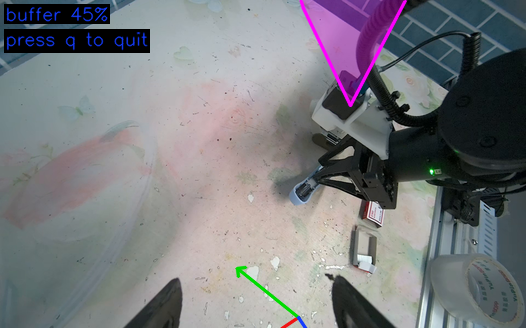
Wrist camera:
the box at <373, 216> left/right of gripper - Right.
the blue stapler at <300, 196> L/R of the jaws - Right.
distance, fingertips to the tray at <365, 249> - 10.9 in.
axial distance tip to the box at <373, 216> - 7.2 in.
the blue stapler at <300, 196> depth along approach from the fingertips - 6.8 in.
